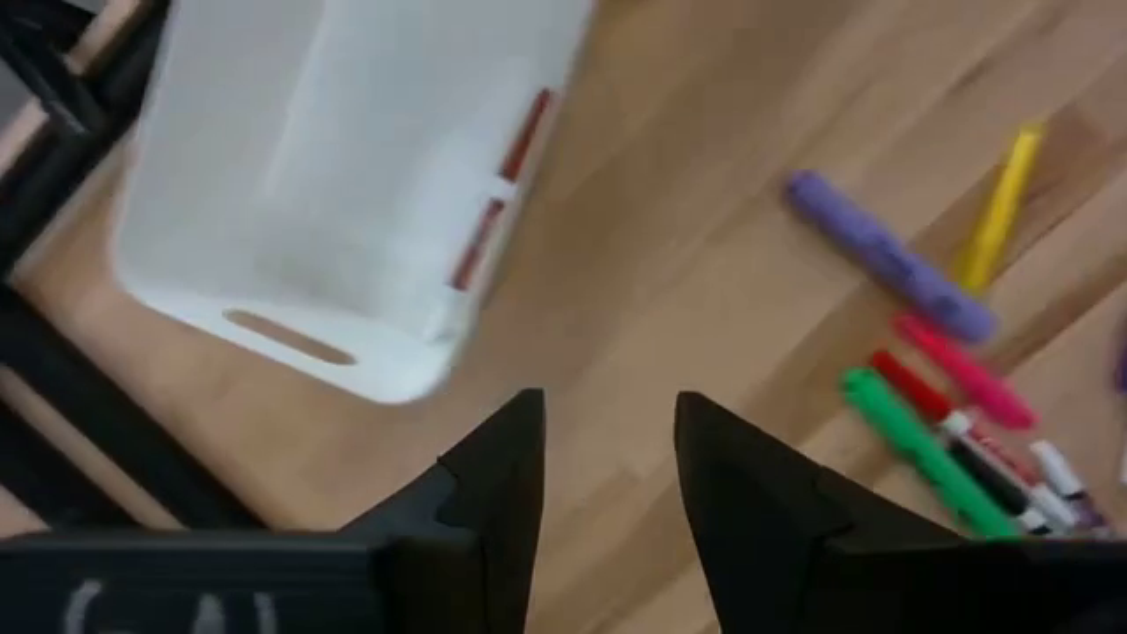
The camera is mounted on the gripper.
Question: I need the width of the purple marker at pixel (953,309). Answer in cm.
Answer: 1.9 centimeters

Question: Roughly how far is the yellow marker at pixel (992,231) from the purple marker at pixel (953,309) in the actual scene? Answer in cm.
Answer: 4.3 centimeters

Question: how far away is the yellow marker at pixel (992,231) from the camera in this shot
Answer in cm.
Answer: 27.3 centimeters

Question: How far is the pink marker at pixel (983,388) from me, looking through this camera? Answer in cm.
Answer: 28.3 centimeters

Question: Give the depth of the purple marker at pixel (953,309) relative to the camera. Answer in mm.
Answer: 271 millimeters

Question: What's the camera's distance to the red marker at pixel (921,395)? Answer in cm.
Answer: 28.7 centimeters

